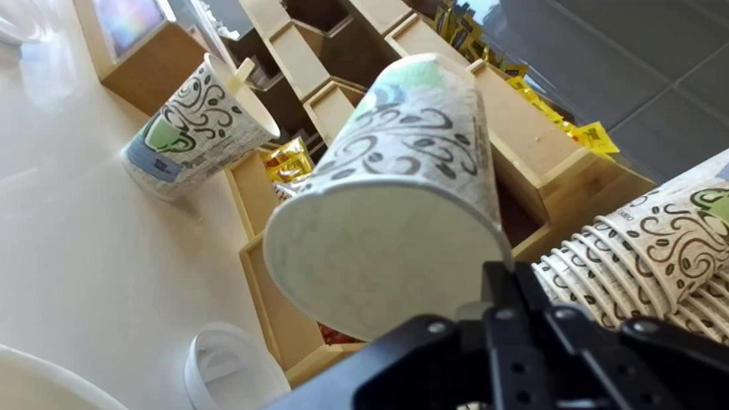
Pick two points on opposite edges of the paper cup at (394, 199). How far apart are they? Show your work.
Actual size ≈ 6.8 cm
Edge pixels: (329, 148), (481, 266)
Apparent size = √((481 - 329)² + (266 - 148)²) = 192 px
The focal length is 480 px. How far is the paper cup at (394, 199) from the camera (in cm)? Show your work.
Distance = focal length · actual size / apparent size = 480 · 6.8 / 192 = 17.0 cm
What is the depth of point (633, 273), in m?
0.331
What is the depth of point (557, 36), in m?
0.753
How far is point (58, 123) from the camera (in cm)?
37.1
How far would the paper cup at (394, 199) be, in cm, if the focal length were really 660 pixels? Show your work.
Distance = focal length · actual size / apparent size = 660 · 6.8 / 192 = 23.4 cm
